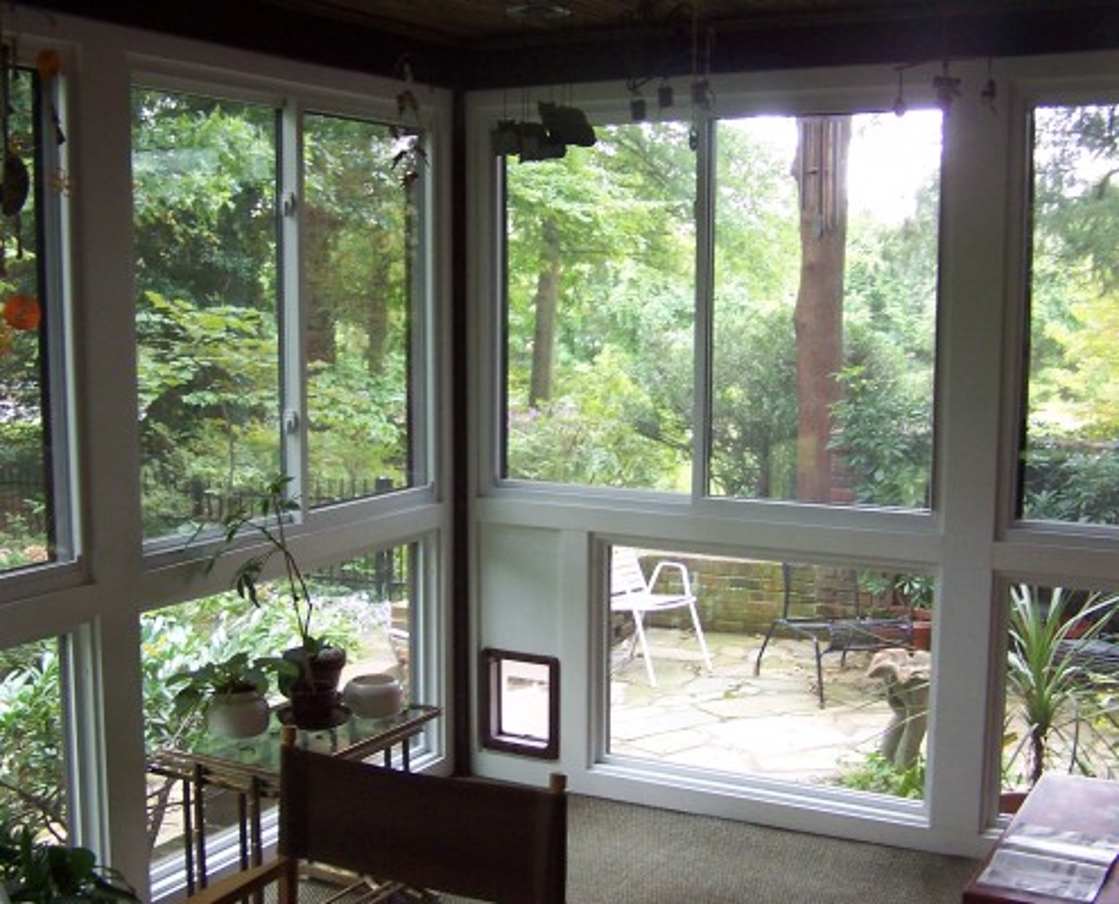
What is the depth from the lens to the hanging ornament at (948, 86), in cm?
325.2
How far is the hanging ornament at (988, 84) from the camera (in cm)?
357.1
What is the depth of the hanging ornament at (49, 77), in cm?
224.7
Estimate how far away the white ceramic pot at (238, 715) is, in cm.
326.0
